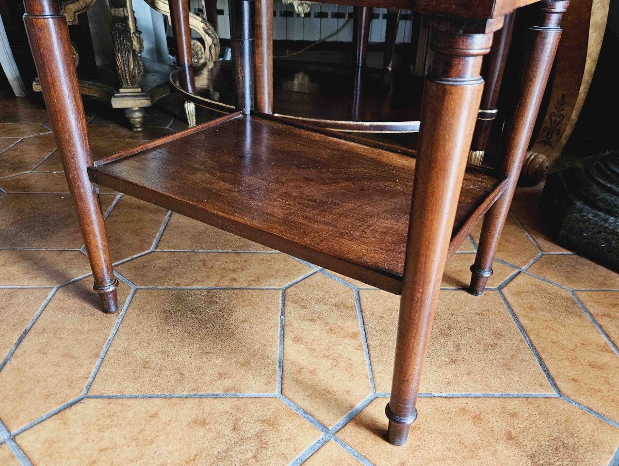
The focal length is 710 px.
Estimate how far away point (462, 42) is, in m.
0.61
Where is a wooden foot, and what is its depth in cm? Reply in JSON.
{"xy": [433, 204], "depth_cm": 65.9}
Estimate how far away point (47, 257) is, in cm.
113.1
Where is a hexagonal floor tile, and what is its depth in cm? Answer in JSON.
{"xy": [213, 269], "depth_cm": 110.6}
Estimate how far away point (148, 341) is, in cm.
94.8
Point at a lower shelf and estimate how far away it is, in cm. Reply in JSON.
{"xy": [293, 190], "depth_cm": 86.3}
